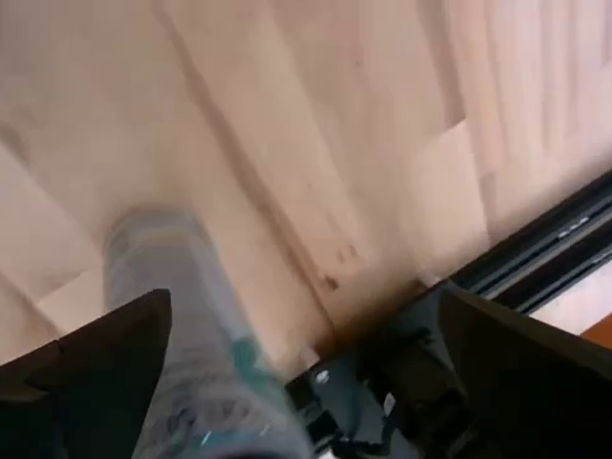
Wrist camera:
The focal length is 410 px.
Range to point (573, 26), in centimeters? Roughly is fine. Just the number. 28
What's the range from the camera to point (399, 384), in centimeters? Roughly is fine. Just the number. 28
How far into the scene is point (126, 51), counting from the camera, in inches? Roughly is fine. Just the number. 7
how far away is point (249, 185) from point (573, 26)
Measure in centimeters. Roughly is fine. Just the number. 23
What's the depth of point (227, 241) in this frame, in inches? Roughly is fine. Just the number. 9
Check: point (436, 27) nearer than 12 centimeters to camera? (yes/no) no
